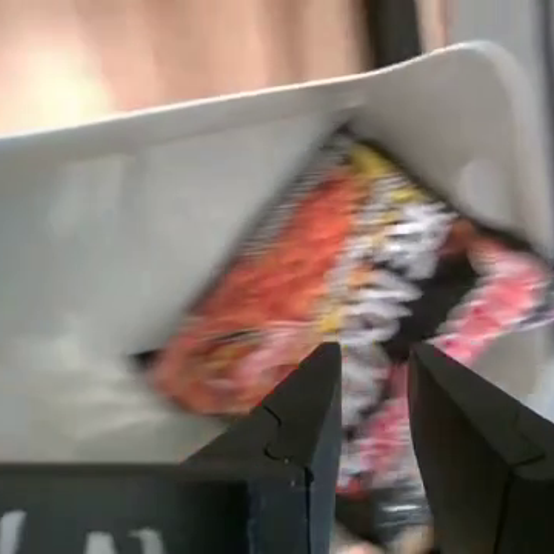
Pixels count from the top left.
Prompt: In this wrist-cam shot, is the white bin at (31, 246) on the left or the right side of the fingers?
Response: left

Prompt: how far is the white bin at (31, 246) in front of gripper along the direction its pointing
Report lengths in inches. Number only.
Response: 2.4

